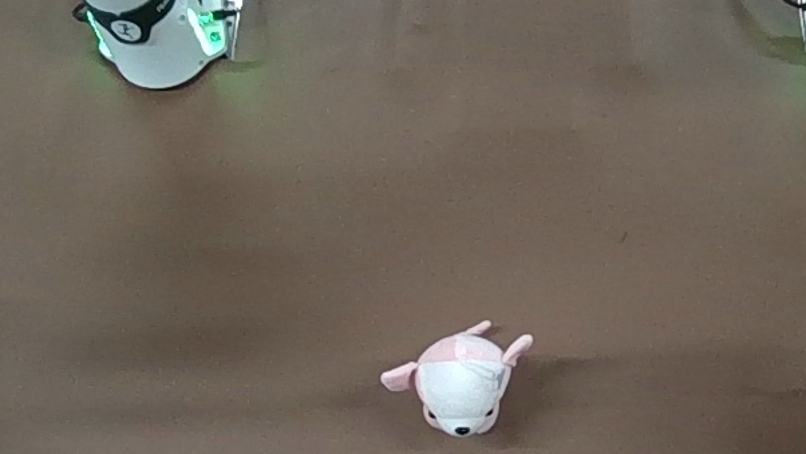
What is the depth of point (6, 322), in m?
1.164
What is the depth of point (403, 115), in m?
1.272
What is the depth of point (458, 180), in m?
1.232
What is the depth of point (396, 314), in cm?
116.3
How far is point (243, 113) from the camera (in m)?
1.279
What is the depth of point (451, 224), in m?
1.206
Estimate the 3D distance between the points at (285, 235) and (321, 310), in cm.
12.5
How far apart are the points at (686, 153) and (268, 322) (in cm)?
61.9
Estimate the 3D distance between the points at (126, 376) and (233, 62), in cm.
49.9
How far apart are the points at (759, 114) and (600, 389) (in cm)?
47.8
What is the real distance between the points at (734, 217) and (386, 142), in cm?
49.8
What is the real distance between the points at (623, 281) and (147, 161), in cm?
69.1
